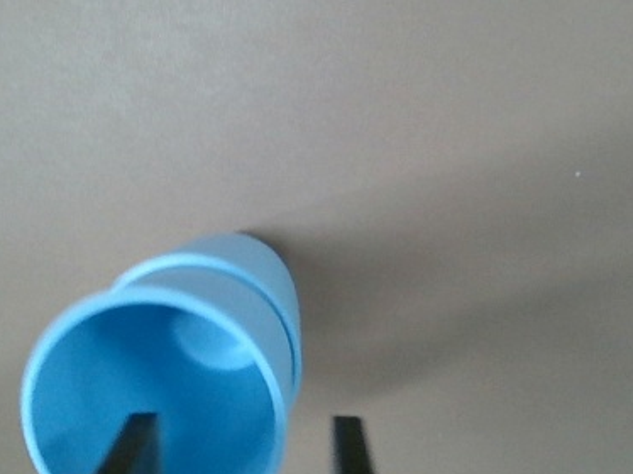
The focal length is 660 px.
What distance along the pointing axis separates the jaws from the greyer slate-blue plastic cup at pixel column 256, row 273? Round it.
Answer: 10 centimeters.
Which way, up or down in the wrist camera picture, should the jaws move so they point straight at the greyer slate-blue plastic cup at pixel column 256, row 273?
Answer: Up.
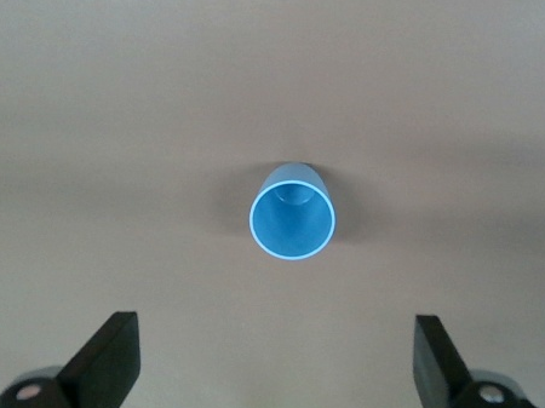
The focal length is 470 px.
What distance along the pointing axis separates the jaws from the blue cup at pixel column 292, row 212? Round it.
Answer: 35 centimeters.
